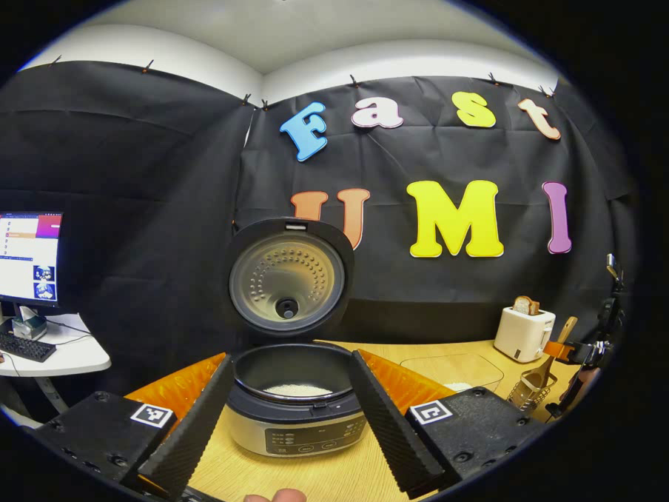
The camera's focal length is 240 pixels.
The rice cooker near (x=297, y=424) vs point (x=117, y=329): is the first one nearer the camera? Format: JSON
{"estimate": true}
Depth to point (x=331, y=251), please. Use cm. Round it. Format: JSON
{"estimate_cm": 35}
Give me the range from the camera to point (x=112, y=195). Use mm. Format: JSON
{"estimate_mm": 505}
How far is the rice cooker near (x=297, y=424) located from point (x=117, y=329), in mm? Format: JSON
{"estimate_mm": 808}
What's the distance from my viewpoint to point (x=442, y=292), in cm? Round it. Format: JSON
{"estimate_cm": 69}
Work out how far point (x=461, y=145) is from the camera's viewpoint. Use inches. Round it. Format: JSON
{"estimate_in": 27}
